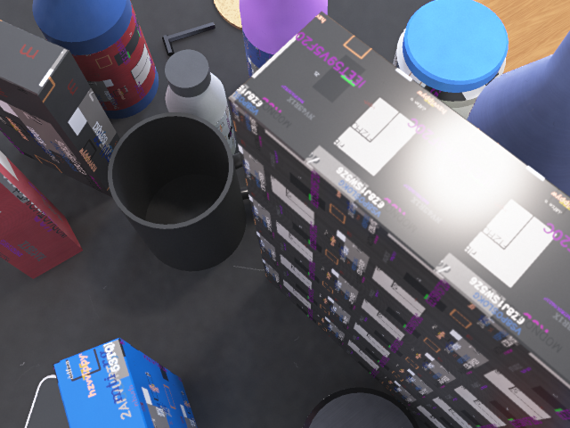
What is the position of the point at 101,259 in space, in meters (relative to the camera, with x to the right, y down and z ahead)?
(-0.148, 0.036, 0.544)

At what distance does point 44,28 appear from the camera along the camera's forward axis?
479 mm

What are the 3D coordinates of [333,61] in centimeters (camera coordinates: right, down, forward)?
(1.9, -6.0, 27.1)

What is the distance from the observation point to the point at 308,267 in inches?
15.41

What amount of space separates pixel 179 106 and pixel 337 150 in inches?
9.66

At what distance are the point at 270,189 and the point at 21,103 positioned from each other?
206 mm

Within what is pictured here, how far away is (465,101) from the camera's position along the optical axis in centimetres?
49.9

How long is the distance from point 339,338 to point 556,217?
0.264 meters

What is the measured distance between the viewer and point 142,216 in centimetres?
53.8

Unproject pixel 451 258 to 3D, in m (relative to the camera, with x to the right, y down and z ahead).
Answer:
(0.059, 0.016, 0.243)

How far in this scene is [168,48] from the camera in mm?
603

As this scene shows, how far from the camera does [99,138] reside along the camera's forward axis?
496 mm

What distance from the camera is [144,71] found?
0.555 metres

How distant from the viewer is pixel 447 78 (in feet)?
1.581

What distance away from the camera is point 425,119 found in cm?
26.2

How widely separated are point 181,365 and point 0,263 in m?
0.172

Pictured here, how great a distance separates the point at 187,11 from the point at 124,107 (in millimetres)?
118

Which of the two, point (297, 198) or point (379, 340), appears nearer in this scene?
point (297, 198)

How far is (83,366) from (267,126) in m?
0.161
